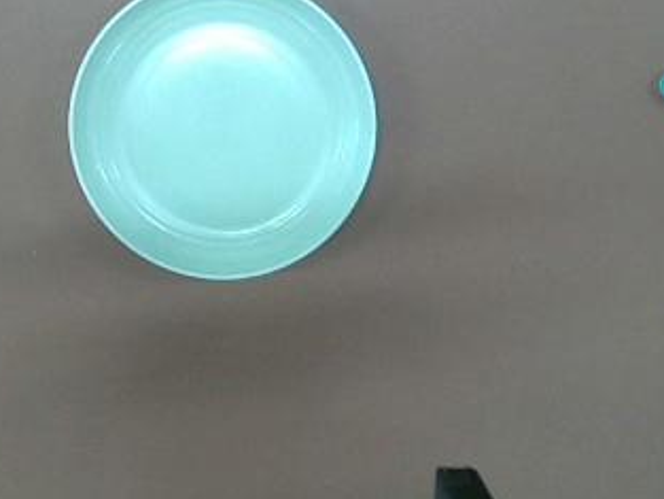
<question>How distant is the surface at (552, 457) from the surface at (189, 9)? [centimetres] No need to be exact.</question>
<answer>41 cm</answer>
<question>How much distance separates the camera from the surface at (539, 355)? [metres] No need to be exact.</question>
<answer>0.61 m</answer>
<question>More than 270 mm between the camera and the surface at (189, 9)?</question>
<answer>yes</answer>
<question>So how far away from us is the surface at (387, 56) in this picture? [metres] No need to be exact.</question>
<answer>0.54 m</answer>
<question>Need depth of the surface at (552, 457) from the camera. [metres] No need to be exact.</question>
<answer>0.63 m</answer>
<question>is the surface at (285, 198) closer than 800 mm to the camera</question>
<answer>yes</answer>
